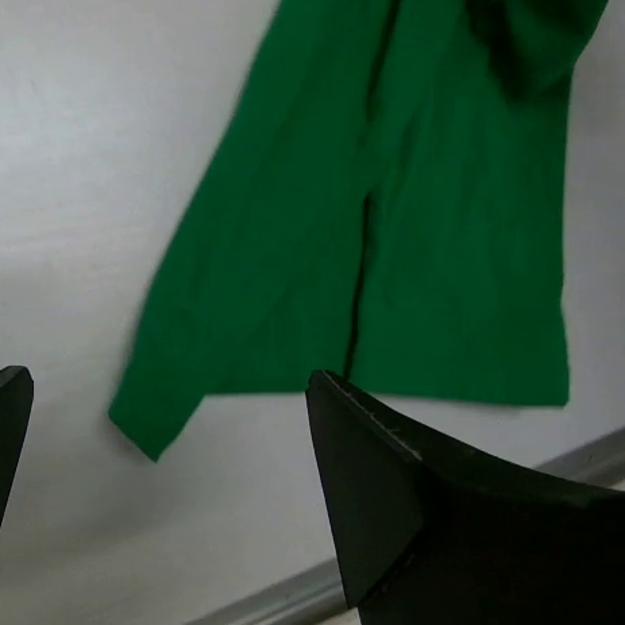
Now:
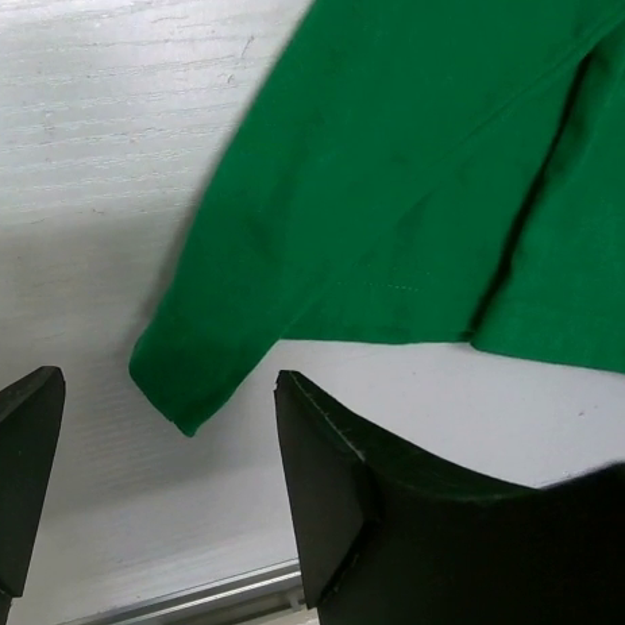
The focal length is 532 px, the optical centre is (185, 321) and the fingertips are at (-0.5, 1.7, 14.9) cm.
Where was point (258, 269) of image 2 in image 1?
[187, 340]
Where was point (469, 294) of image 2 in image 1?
[336, 352]
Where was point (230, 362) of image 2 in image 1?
[178, 403]
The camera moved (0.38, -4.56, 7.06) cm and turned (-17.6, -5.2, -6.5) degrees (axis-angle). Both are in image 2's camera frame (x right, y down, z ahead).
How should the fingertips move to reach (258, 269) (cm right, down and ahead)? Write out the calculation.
Same point in image 1: (187, 340)
Lens distortion: small
With the camera's turn undone = (187, 340) rotated by (17.6, 5.2, 6.5) degrees = (244, 176)
Shift in y = 176 − 269 = -93 px
Pixels from centre = 176 − 321 = -145 px
Depth = (focal length × move down − pixels from centre × move ahead) ÷ shift = (532 × (-4.56) − (-145) × 7.06) ÷ (-93) = (-2425.92 − (-1023.7)) ÷ (-93) = -1402.22 ÷ (-93) = 15.1 cm
Right of the camera = (x − centre x) × depth ÷ focal length = (258 − 185) × 15.1 ÷ 532 = 2.1 cm
Down from the camera = (y − centre y) × depth ÷ focal length = (269 − 321) × 15.1 ÷ 532 = -1.5 cm
From the fingertips = (right, down, depth) − fingertips = (2.1, -1.5, 15.1) − (-0.5, 1.7, 14.9) = (2.6, -3.2, 0.2) cm
Between the fingers? no
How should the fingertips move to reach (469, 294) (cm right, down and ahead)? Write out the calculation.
Same point in image 1: (336, 352)
Lens distortion: small
With the camera's turn undone = (336, 352) rotated by (17.6, 5.2, 6.5) degrees = (399, 206)
Shift in y = 206 − 294 = -88 px
Pixels from centre = 206 − 321 = -115 px
Depth = (focal length × move down − pixels from centre × move ahead) ÷ shift = (532 × (-4.56) − (-115) × 7.06) ÷ (-88) = (-2425.92 − (-811.9)) ÷ (-88) = -1614.02 ÷ (-88) = 18.3 cm
Right of the camera = (x − centre x) × depth ÷ focal length = (469 − 185) × 18.3 ÷ 532 = 9.8 cm
Down from the camera = (y − centre y) × depth ÷ focal length = (294 − 321) × 18.3 ÷ 532 = -0.9 cm
From the fingertips = (right, down, depth) − fingertips = (9.8, -0.9, 18.3) − (-0.5, 1.7, 14.9) = (10.3, -2.6, 3.4) cm
Between the fingers? no
